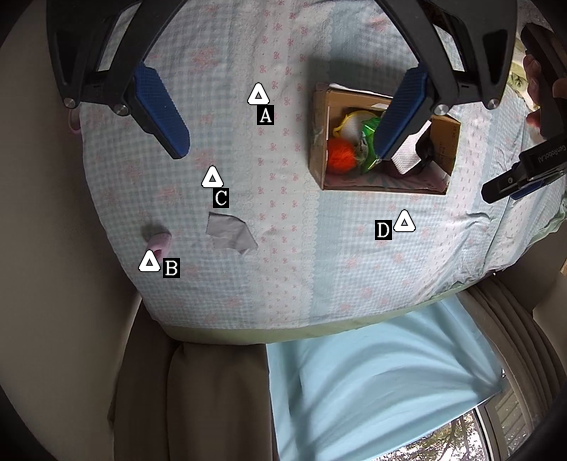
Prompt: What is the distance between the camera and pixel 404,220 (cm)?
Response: 53.5

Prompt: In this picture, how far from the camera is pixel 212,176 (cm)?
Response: 41.4

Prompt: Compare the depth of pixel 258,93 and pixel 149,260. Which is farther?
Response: pixel 149,260

